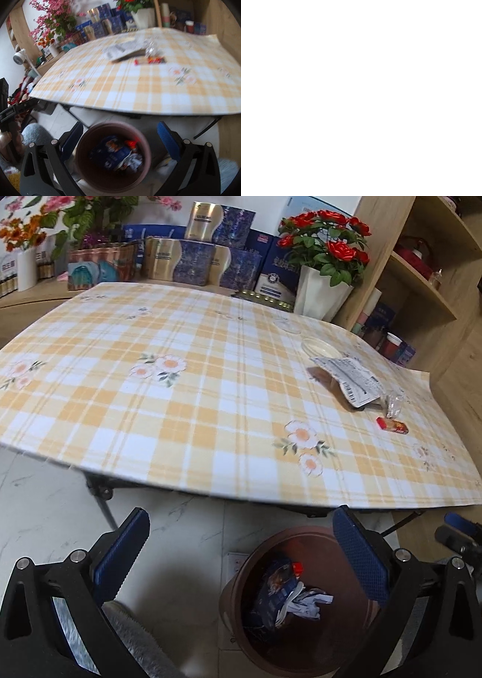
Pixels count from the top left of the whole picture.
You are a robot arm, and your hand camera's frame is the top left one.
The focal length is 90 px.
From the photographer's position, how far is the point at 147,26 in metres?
0.47

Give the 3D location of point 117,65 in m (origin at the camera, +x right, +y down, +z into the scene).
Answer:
(-0.010, -0.088, 0.254)

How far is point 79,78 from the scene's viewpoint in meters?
0.27

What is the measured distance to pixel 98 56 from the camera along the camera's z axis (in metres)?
0.34

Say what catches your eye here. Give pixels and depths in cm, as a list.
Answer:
- red packet (150, 61): 22.0 cm
- brown bin (148, 152): 22.3 cm

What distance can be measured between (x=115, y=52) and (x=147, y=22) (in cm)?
44.8

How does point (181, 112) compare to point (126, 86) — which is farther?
point (126, 86)

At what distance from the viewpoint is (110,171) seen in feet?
1.00

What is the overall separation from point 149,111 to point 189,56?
0.794ft

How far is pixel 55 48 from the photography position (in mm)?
920

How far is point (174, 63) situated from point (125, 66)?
13.5 cm

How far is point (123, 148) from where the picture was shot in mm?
352

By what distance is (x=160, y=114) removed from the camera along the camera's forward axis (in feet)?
0.45

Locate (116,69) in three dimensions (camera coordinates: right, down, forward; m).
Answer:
(-0.012, -0.074, 0.243)

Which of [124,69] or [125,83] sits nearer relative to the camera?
[125,83]

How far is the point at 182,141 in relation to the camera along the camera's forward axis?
6.3cm

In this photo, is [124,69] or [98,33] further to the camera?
[98,33]

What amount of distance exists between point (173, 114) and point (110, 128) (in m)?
0.25
